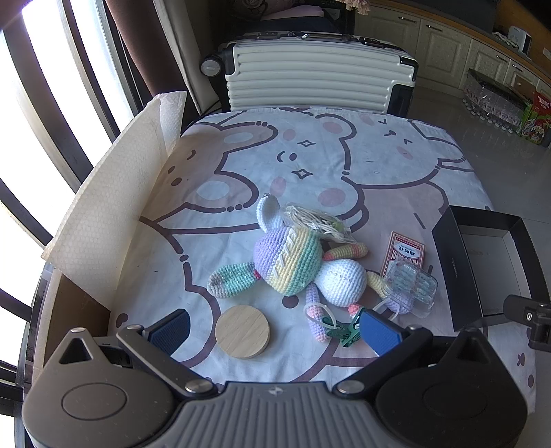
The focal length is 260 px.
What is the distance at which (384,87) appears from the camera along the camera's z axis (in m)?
0.500

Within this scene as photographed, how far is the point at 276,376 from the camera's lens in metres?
0.284

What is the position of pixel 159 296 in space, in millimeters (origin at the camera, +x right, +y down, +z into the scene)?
(-170, 66, 350)

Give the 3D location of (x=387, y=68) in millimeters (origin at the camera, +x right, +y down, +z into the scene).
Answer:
(269, -438, 453)

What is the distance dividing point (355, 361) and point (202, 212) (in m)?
0.331

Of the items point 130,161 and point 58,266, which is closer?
point 58,266

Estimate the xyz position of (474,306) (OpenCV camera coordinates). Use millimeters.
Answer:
(252, 68, 247)

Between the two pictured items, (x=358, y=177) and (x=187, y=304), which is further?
(x=358, y=177)

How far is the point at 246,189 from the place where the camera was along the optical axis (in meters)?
0.443

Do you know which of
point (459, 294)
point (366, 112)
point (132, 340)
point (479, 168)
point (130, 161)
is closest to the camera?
point (132, 340)

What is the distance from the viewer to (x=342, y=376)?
27.8 centimetres

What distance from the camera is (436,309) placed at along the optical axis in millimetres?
309

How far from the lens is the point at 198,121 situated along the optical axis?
0.593 metres

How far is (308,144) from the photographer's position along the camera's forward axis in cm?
50.2

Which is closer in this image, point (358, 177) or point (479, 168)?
point (358, 177)

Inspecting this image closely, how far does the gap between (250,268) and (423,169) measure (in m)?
0.413

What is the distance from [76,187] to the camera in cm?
38.0

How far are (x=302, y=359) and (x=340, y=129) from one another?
0.486 metres

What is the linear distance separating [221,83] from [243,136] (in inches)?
7.52

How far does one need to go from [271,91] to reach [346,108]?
196 millimetres

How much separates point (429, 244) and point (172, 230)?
16.84 inches

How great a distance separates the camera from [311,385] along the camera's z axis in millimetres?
62

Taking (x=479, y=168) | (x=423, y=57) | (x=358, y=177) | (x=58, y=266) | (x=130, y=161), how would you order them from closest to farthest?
(x=58, y=266) < (x=130, y=161) < (x=358, y=177) < (x=479, y=168) < (x=423, y=57)
